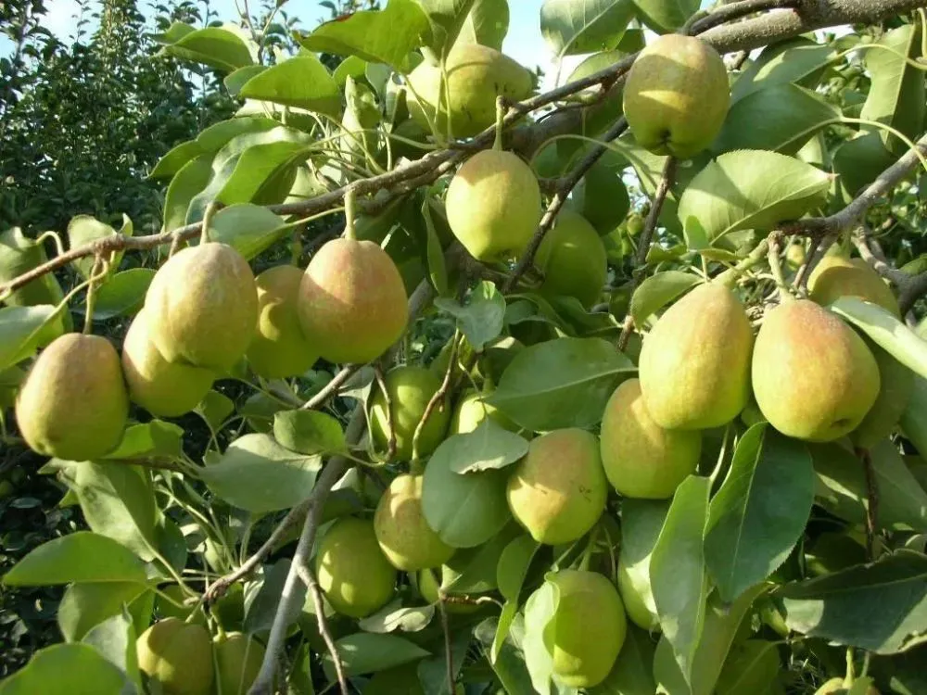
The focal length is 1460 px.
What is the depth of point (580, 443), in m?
0.789
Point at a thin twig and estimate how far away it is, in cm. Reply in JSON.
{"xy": [648, 240], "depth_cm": 94.8}
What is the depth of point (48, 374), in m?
0.726
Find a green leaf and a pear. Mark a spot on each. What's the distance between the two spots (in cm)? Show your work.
Green leaf: at (681, 572), depth ≈ 69.4 cm
Pear: at (697, 360), depth ≈ 68.9 cm
Gap in the image plane ≈ 10.0 cm
Depth gap = 69.4 - 68.9 = 0.5 cm
Straight-line distance = sqrt(gap in the image plane^2 + depth gap^2) = sqrt(10.0^2 + 0.5^2) = 10.0 cm
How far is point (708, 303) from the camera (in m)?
0.701
